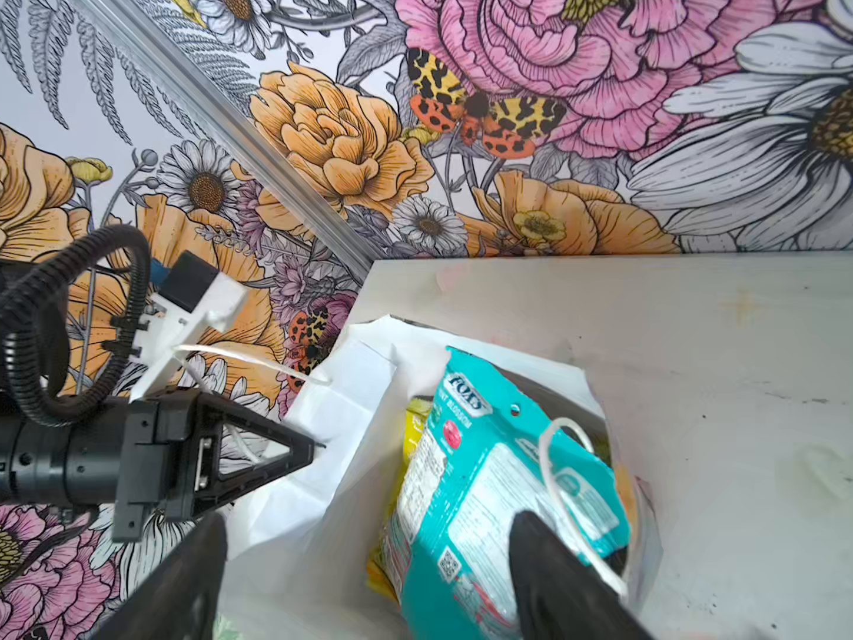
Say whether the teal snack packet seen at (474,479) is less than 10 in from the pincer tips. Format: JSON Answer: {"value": true}
